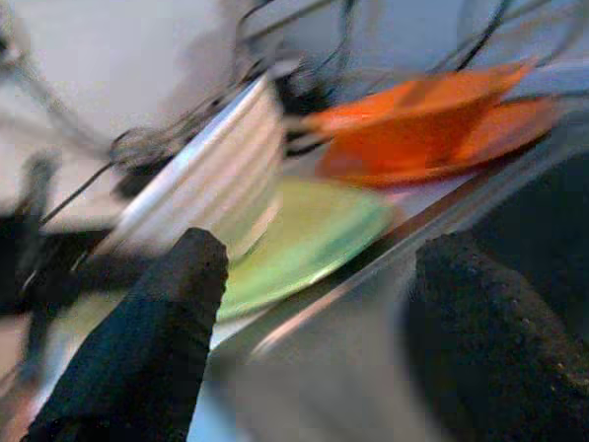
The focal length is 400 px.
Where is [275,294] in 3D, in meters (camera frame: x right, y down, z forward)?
(-0.010, 0.039, 0.207)

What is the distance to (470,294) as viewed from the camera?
0.077 m

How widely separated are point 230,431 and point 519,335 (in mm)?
130

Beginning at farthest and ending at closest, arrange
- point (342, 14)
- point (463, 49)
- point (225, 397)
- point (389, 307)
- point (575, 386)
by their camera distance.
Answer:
point (342, 14), point (463, 49), point (389, 307), point (225, 397), point (575, 386)

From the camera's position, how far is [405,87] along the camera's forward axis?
0.446 metres

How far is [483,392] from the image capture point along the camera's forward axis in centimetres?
7.1

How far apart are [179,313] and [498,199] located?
0.266 metres

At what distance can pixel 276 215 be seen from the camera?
33.1 cm

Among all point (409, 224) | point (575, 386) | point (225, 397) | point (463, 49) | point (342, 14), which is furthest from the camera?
point (342, 14)

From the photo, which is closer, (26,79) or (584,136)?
(584,136)

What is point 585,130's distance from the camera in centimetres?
32.7

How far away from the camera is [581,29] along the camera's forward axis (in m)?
0.397

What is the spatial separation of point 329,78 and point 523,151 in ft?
1.460

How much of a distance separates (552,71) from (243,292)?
0.421 meters

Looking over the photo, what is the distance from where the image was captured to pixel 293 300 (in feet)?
0.720

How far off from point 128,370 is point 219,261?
4.0 centimetres

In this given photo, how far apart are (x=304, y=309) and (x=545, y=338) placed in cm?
15.8

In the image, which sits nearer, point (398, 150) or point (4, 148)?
point (398, 150)

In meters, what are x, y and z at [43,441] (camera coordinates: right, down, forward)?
(-0.035, 0.031, 0.055)

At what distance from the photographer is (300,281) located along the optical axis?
0.209 metres

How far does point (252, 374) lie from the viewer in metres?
0.181

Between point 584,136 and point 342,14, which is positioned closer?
point 584,136

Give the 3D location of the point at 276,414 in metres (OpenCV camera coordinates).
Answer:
(-0.007, 0.077, 0.156)
